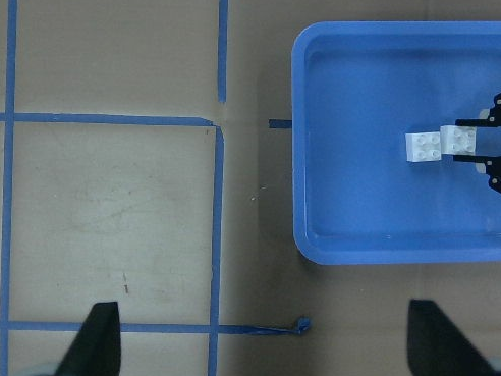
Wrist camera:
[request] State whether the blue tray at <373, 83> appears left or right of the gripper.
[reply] right
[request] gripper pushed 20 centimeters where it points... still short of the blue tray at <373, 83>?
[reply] yes
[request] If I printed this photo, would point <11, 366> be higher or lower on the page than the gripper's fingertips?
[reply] lower
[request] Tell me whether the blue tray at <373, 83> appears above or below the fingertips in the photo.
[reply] above
